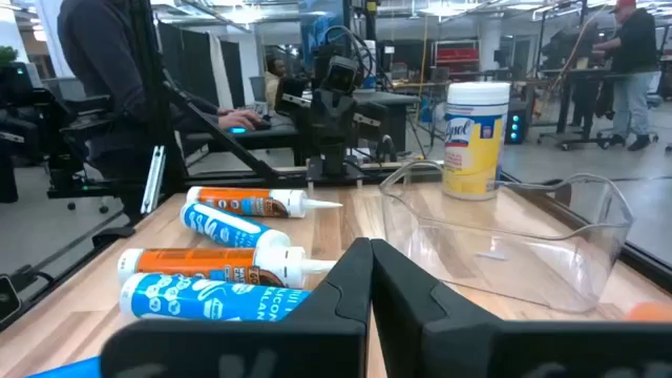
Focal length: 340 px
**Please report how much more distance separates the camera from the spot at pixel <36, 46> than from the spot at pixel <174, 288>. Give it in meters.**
roughly 3.18 m

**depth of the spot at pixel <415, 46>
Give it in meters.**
roughly 4.43 m

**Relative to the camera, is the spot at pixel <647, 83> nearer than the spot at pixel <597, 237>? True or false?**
false

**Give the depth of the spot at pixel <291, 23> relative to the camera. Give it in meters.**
roughly 4.30 m

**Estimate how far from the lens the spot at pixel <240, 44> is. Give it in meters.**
roughly 4.48 m

